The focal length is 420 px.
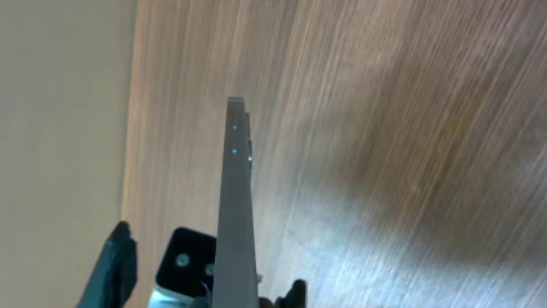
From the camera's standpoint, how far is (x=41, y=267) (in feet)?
1.828

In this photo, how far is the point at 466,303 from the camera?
312 millimetres

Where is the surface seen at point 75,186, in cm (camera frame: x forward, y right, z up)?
(54.3, -26.9, -4.4)

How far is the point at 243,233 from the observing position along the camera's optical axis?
9.3cm

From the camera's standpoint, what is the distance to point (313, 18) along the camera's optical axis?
34.6 cm

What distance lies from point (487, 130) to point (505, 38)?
2.25 inches

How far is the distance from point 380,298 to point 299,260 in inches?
3.33

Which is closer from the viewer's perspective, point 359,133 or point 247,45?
point 359,133

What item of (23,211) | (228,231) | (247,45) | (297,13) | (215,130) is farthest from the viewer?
(23,211)

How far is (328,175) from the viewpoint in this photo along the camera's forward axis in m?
0.367

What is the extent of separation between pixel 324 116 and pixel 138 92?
0.282 m

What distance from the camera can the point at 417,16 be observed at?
0.295 m

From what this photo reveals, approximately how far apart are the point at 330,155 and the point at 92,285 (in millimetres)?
248

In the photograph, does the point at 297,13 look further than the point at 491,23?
Yes

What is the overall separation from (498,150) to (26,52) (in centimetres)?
44.4

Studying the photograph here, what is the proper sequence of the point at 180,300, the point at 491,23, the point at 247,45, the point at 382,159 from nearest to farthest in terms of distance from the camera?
the point at 180,300, the point at 491,23, the point at 382,159, the point at 247,45

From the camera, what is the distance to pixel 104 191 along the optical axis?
1.925 feet

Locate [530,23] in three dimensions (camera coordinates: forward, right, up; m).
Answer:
(0.256, 0.148, 0.075)

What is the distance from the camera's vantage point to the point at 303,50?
35.8 centimetres

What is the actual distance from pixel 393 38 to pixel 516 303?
0.198 metres

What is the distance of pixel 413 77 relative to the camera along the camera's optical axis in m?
0.305

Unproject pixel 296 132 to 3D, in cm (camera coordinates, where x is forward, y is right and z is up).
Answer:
(38.1, 2.0, 2.0)

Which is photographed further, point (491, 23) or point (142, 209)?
point (142, 209)
